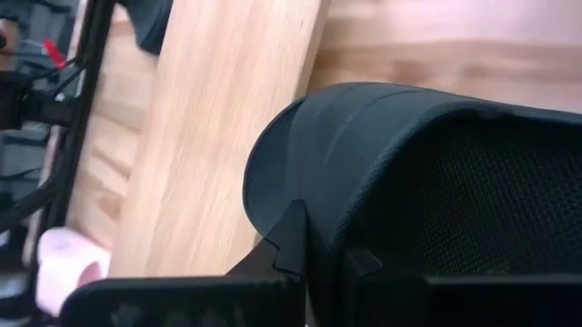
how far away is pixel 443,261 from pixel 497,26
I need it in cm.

15.6 centimeters

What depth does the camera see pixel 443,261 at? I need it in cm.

11.2 centimeters

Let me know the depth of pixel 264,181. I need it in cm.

14.3 centimeters

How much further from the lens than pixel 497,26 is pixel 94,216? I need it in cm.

29.6 centimeters

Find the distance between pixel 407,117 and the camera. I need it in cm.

8.2 centimeters

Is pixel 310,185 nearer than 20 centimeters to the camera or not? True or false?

true

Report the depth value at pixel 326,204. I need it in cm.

8.7 centimeters

